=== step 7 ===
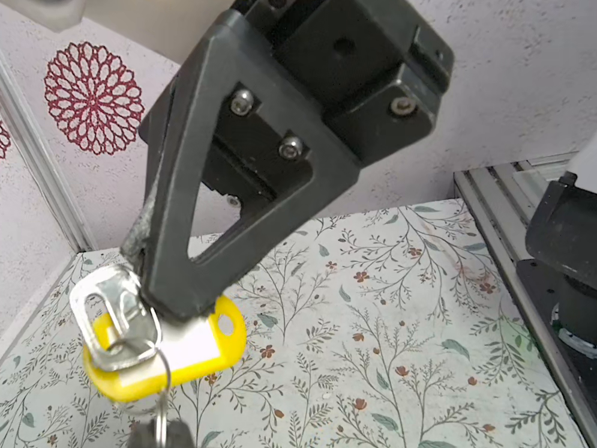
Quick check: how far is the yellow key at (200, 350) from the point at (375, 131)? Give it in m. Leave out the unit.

0.083

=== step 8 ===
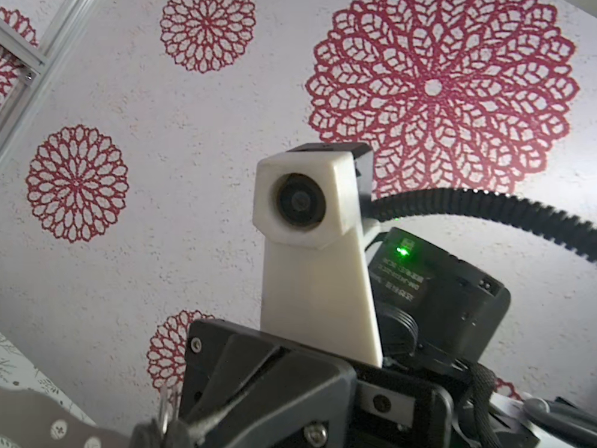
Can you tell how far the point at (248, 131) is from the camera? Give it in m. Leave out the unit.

0.709

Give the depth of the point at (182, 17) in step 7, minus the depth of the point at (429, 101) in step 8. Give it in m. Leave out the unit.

-0.598

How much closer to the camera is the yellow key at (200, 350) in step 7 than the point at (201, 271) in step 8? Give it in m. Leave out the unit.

0.587

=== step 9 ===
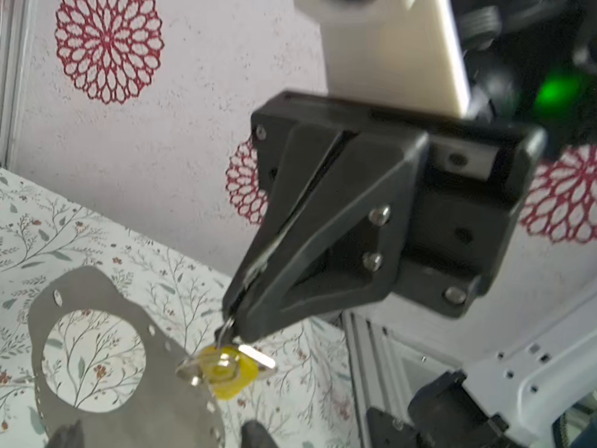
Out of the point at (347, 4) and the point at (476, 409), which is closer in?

point at (347, 4)

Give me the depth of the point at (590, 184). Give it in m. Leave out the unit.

0.751

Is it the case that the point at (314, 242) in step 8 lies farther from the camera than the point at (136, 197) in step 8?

No.

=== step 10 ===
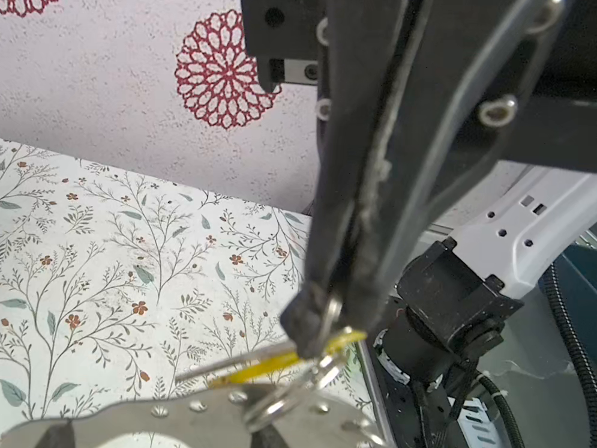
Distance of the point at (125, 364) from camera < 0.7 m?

Yes.

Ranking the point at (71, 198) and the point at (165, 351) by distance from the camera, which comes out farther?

point at (71, 198)

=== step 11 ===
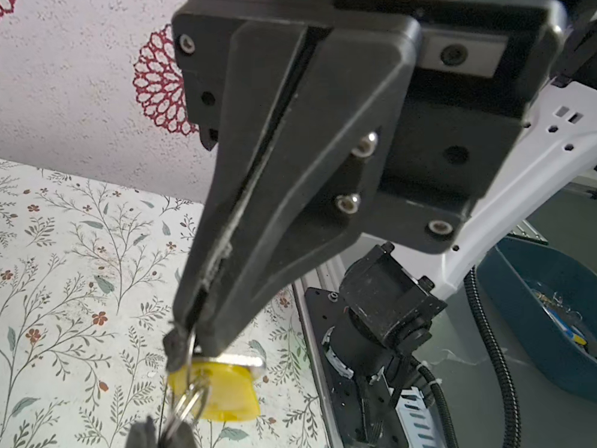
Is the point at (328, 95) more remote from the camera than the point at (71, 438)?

No.

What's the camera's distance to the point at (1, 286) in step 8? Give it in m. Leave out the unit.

0.651

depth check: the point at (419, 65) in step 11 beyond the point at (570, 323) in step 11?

No.

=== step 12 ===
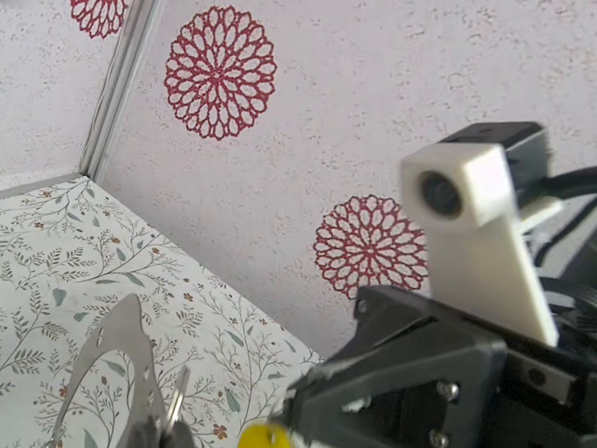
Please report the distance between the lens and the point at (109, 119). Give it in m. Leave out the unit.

0.737

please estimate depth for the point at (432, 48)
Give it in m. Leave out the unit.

0.639

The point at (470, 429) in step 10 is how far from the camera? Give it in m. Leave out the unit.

0.507

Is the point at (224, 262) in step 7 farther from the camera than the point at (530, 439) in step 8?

No.

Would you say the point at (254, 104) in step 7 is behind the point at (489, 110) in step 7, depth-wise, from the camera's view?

No.

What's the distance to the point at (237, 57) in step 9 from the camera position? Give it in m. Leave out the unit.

0.650

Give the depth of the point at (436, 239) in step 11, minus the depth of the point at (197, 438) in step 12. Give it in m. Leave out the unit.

-0.283

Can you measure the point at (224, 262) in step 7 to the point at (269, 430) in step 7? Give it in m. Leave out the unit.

0.373

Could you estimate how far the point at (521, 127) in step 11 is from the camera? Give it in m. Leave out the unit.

0.129

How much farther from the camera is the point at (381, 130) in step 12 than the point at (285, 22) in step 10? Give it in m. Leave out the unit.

0.553

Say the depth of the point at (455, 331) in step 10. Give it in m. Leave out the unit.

0.441

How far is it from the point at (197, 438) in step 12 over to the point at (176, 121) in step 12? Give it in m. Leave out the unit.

0.517

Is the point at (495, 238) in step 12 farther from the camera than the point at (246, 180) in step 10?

No.

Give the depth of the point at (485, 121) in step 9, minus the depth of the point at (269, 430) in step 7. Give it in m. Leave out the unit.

-0.268

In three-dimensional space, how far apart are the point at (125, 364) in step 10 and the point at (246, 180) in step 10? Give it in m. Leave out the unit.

0.416

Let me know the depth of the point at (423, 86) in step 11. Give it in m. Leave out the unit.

0.131

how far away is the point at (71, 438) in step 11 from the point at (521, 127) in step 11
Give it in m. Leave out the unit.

0.383

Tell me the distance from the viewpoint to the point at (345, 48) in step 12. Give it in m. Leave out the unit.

0.657

